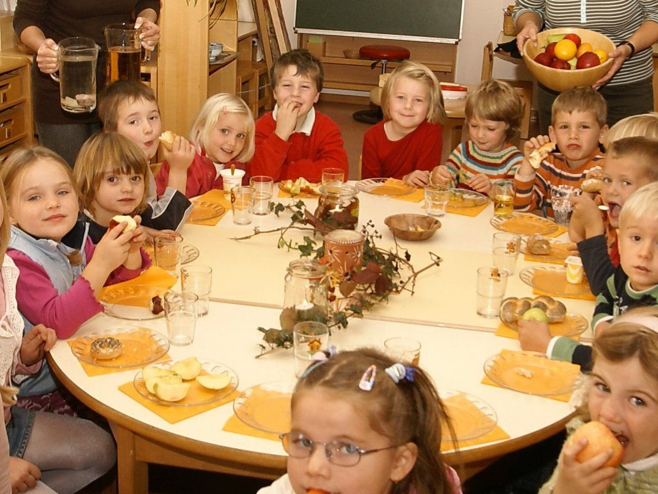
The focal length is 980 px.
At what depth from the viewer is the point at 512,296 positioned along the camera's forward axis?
2.54 meters

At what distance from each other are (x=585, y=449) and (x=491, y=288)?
0.86 metres

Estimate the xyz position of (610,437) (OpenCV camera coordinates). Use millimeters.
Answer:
(440, 297, 1562)

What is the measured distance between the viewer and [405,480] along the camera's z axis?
1.56 meters

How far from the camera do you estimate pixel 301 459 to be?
149 centimetres

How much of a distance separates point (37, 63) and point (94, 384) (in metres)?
2.00

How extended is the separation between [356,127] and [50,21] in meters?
3.93

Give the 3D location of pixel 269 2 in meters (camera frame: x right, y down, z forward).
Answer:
(-0.41, -1.66, 6.60)

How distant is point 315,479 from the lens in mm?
1473

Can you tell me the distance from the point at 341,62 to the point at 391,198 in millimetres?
4816

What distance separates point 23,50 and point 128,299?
9.43ft

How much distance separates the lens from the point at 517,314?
2380mm

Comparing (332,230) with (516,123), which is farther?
(516,123)

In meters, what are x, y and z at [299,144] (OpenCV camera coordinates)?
(-0.12, -0.41, 3.95)

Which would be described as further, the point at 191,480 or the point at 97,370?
the point at 191,480

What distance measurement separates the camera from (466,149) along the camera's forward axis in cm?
377

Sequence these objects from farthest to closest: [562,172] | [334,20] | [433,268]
[334,20] → [562,172] → [433,268]

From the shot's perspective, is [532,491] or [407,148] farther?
[407,148]

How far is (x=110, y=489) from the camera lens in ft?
9.53

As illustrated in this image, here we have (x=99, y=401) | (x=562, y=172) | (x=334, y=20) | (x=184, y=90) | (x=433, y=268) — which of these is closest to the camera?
(x=99, y=401)

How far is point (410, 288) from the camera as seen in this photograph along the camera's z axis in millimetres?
2577

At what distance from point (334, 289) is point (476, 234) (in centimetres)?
84

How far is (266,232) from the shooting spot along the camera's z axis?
118 inches
